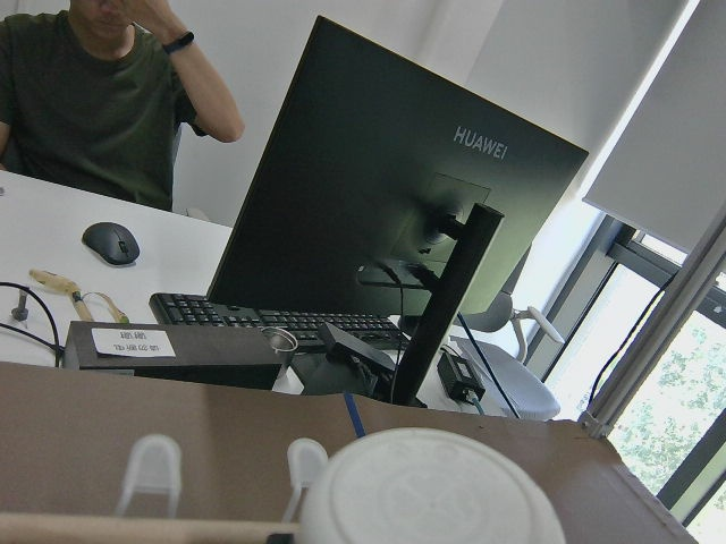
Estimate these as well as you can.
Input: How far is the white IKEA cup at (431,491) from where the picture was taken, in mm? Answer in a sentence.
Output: The camera depth at the white IKEA cup at (431,491) is 138mm.
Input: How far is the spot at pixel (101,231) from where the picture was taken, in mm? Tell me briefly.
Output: The camera depth at the spot at pixel (101,231) is 855mm.
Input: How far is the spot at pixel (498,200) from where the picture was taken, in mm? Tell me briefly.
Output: The camera depth at the spot at pixel (498,200) is 732mm.
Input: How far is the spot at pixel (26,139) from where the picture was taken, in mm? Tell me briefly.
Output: The camera depth at the spot at pixel (26,139) is 1153mm.
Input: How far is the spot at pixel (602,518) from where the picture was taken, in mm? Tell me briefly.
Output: The camera depth at the spot at pixel (602,518) is 562mm.
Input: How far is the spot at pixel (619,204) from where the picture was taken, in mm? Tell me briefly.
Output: The camera depth at the spot at pixel (619,204) is 2097mm.
